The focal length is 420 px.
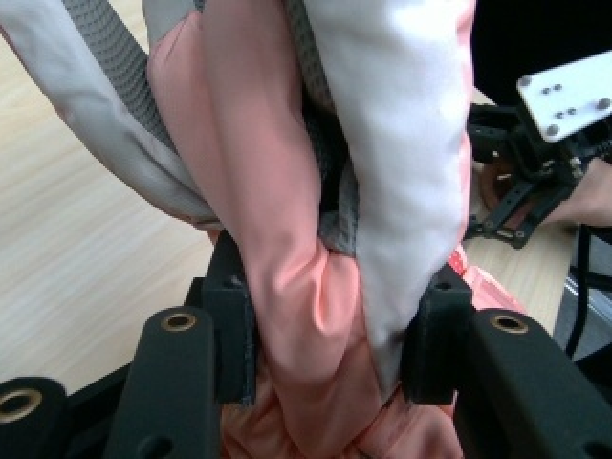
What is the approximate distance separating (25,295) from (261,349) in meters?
0.20

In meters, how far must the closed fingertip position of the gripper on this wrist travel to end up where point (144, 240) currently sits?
0.18

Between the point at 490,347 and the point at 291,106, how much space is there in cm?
5.2

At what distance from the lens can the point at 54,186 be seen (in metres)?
0.25

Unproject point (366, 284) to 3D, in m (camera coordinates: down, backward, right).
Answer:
(0.010, -0.076, 0.011)

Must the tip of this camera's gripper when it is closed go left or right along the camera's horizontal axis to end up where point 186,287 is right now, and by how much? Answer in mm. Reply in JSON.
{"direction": "left", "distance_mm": 78}

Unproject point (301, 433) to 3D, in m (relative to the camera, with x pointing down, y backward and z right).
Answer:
(0.043, -0.087, -0.001)

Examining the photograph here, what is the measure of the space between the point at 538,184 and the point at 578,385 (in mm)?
309

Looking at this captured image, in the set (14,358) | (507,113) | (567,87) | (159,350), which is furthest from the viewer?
(507,113)

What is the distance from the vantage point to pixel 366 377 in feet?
0.27

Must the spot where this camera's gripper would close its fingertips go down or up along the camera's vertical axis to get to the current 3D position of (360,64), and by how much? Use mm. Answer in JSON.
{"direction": "up", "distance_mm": 31}

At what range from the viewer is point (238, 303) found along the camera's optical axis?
0.245 ft

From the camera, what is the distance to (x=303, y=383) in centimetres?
8.0

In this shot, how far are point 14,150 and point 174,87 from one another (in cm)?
23.9

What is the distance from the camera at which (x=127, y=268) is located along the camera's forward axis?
247 mm

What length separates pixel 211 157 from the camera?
0.08 meters

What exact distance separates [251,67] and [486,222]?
0.977ft

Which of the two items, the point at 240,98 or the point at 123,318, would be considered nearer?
the point at 240,98

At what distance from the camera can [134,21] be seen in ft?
1.12

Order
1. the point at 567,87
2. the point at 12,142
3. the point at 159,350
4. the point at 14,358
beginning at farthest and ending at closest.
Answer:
the point at 567,87
the point at 12,142
the point at 14,358
the point at 159,350

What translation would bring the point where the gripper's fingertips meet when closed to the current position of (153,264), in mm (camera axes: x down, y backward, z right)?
(15, -141, -98)

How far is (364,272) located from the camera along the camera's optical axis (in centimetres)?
7.6

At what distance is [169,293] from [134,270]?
2.5 cm

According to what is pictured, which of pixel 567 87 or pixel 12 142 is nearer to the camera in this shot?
pixel 12 142

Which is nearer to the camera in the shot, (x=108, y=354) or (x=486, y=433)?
(x=486, y=433)

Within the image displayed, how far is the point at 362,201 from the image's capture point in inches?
2.80

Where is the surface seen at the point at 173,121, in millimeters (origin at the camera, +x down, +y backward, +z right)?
(-21, -79, -26)
